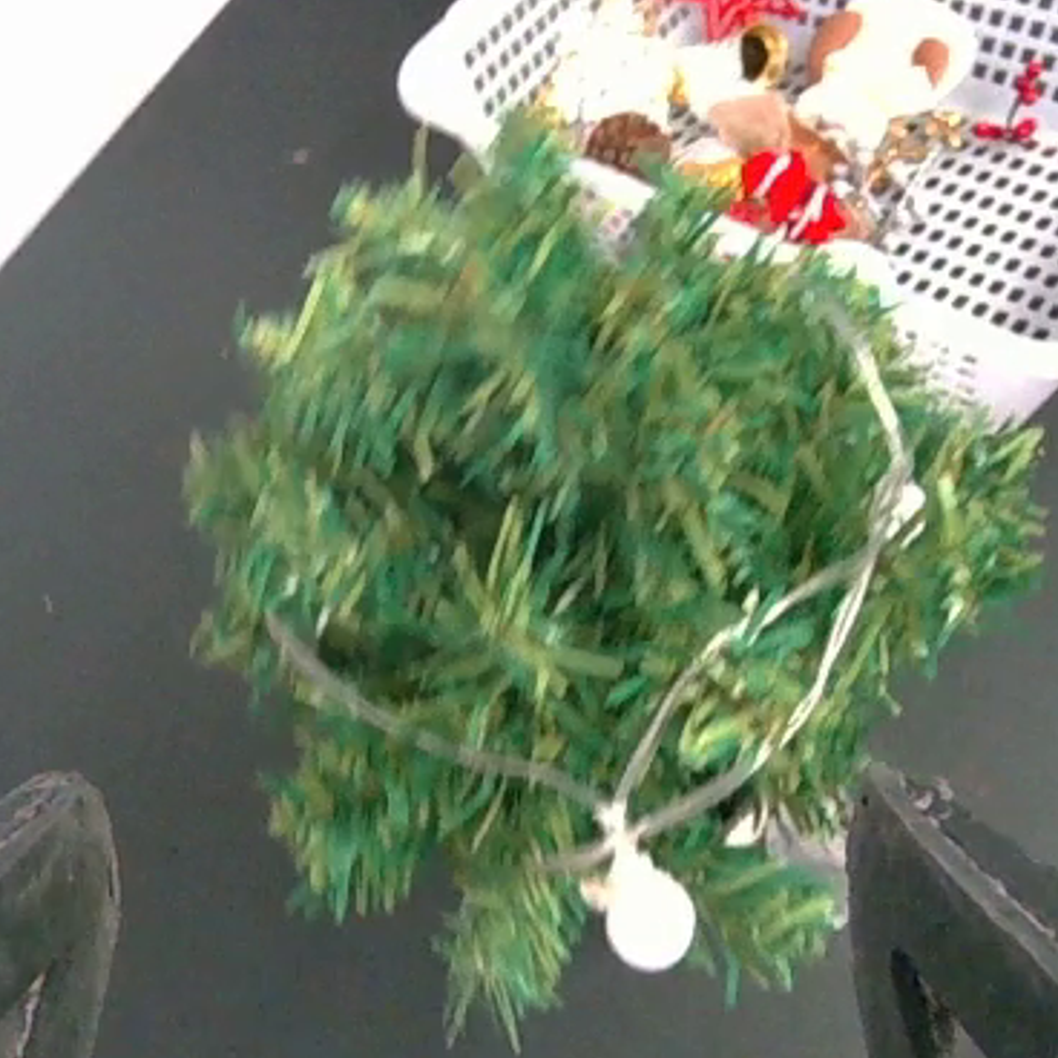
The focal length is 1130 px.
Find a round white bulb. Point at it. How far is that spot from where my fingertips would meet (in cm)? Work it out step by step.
Where the fingertips would meet: pixel (489, 837), depth ≈ 9.6 cm
Round white bulb: pixel (645, 901), depth ≈ 20.2 cm
Forward = object depth − fingertip depth = 20.2 − 9.6 = 10.6 cm
Right of the fingertips ≈ 2.9 cm
Down from the fingertips ≈ 4.8 cm
Total distance = √(forward² + right² + down²) = √(10.6² + 2.9² + 4.8²) = 12.0 cm
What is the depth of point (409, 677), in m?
0.240
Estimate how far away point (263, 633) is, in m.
0.284
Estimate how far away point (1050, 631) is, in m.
0.432
